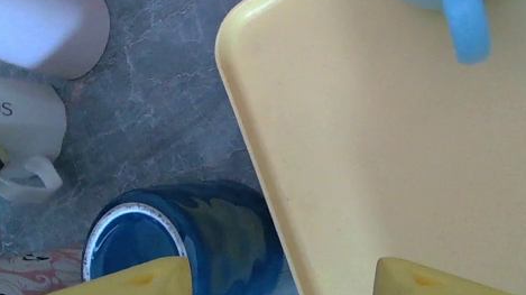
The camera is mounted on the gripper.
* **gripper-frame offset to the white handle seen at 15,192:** 19.9cm to the left / 12.2cm down / 19.6cm forward
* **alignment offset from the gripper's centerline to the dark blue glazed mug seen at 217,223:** 3.5cm to the left / 8.2cm down
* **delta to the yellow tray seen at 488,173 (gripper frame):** 11.0cm to the right / 5.9cm down / 12.8cm forward
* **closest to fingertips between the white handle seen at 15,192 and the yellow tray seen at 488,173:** The yellow tray
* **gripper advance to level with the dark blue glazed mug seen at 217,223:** 11.4cm
